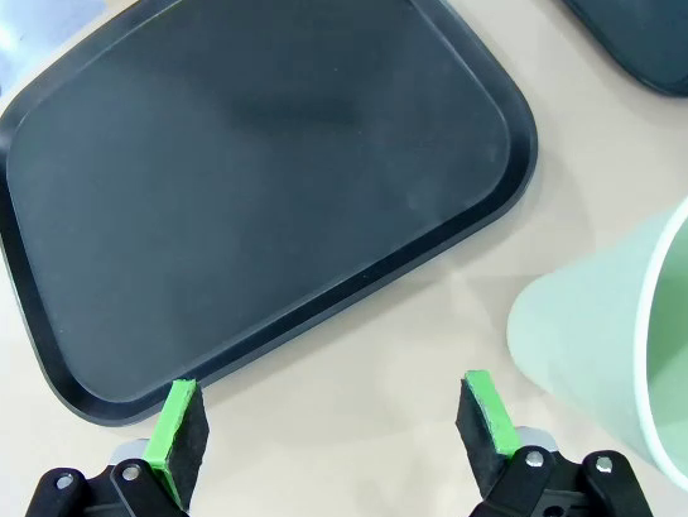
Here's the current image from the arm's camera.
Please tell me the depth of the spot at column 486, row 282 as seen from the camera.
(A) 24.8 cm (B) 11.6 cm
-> A
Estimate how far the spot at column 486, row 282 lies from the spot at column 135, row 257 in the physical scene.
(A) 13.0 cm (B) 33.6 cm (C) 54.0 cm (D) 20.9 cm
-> D
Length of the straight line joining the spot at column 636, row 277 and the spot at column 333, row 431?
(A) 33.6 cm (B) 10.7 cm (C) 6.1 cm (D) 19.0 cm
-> D
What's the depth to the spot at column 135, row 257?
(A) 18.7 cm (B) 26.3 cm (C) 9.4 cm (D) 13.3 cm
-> B
